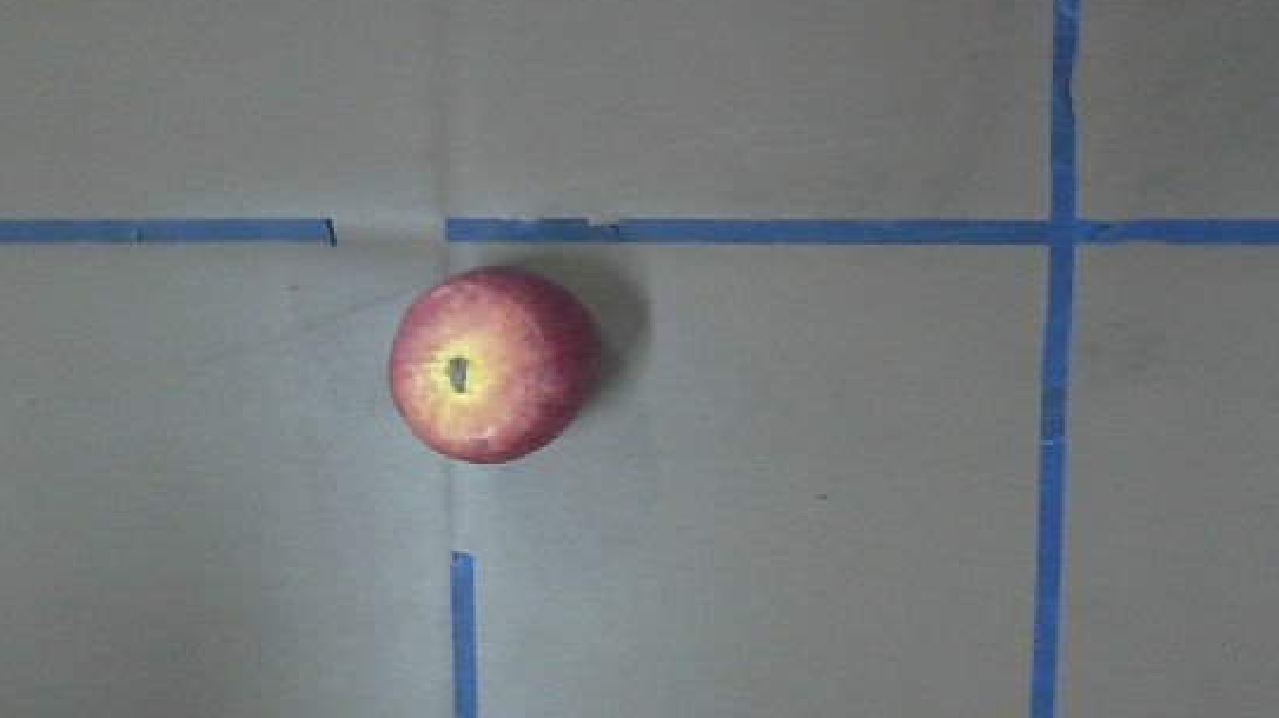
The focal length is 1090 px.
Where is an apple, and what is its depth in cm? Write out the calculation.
Location: (495, 347)
Opposite edges: (447, 453), (536, 276)
Apparent span = sqrt((536 - 447)**2 + (453 - 276)**2) = 198 px
Actual span ~ 7.2 cm
Distance from the camera = focal length * actual span / apparent span = 1090 * 7.2 / 198 = 39.6 cm
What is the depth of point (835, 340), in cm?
44.1
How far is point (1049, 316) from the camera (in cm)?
43.5
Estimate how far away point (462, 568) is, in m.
0.463
